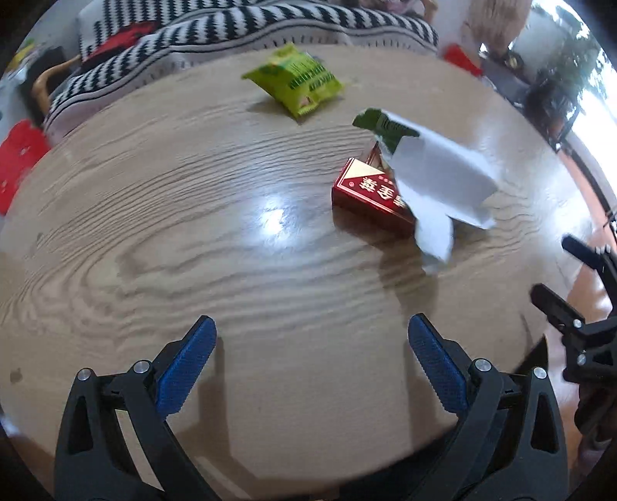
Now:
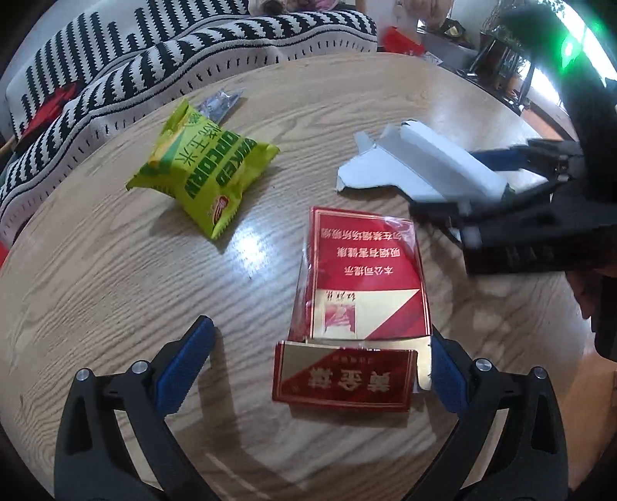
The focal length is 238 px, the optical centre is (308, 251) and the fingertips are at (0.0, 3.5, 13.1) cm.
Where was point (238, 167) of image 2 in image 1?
[322, 85]
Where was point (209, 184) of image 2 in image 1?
[304, 85]
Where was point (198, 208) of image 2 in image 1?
[293, 96]
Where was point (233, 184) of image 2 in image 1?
[316, 93]
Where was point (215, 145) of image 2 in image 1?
[312, 68]
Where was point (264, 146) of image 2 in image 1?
[338, 83]
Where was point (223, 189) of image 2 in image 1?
[311, 92]
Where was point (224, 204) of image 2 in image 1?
[307, 102]
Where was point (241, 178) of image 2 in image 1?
[321, 93]
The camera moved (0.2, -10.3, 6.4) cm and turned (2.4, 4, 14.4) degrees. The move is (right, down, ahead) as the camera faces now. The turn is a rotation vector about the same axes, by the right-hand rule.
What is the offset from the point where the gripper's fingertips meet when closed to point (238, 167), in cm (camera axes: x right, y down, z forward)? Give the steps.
Match in image 1: (322, 85)
Lens distortion: too large to triangulate
Depth ≈ 14.1 cm
Right of the camera ≈ -4.5 cm
Down from the camera ≈ -5.4 cm
From the fingertips = (right, down, depth) − fingertips = (-4.5, -5.4, 14.1) − (0.0, 3.5, 13.1) = (-4.5, -8.9, 1.0) cm
Would closing now pinch that exact spot? no
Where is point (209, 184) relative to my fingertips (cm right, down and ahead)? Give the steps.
Match in image 1: (304, 85)
Lens distortion: too large to triangulate
Depth ≈ 12.5 cm
Right of the camera ≈ -5.8 cm
Down from the camera ≈ -3.9 cm
From the fingertips = (right, down, depth) − fingertips = (-5.8, -3.9, 12.5) − (0.0, 3.5, 13.1) = (-5.8, -7.4, -0.6) cm
Would closing now pinch that exact spot? no
